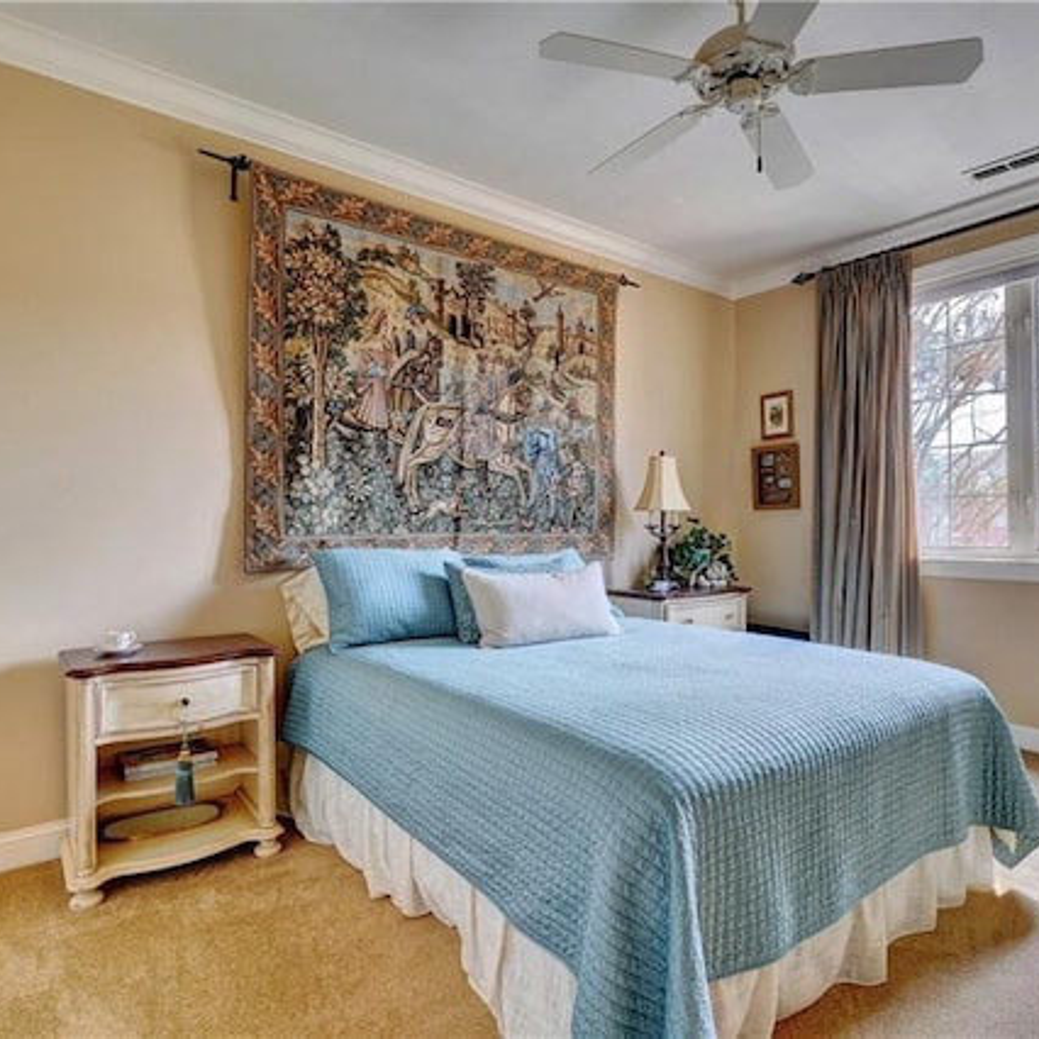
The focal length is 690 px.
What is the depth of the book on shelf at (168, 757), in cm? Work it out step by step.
Edge pixels: (120, 768), (217, 751)
Real span ~ 33.1 cm
Span in the image = sqrt((217 - 120)**2 + (768 - 751)**2) = 98 px
Depth = focal length * real span / span in the image = 690 * 33.1 / 98 = 233.1 cm
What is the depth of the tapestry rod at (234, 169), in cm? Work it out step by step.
Edge pixels: (200, 148), (237, 201)
Real span ~ 24.9 cm
Span in the image = sqrt((237 - 200)**2 + (201 - 148)**2) = 65 px
Depth = focal length * real span / span in the image = 690 * 24.9 / 65 = 264.3 cm
